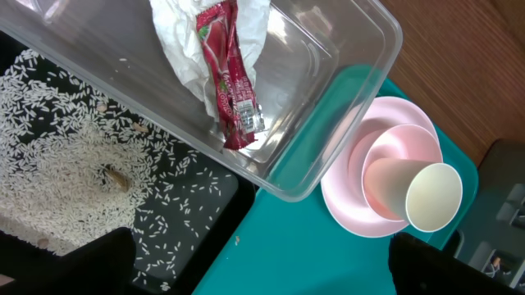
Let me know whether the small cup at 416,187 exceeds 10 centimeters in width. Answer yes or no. no
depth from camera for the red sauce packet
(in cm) 24.4 centimeters
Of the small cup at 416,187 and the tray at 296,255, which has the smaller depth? the small cup
